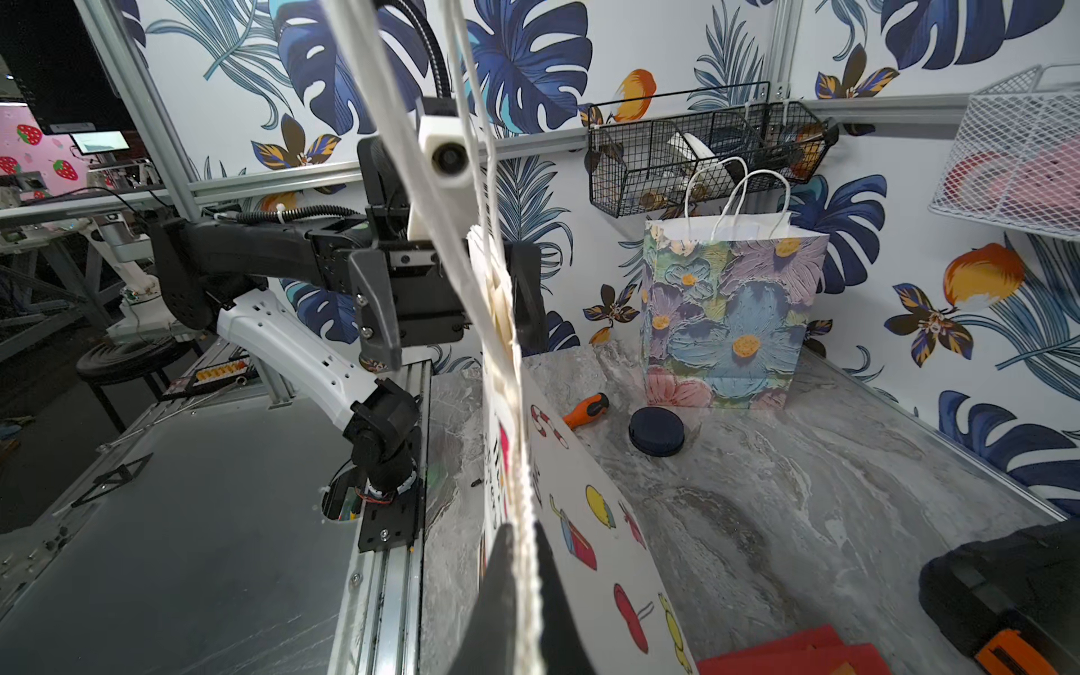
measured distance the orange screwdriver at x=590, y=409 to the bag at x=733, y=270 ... 28.7 cm.
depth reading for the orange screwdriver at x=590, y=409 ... 62.5 cm.
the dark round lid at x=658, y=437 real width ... 8.1 cm.
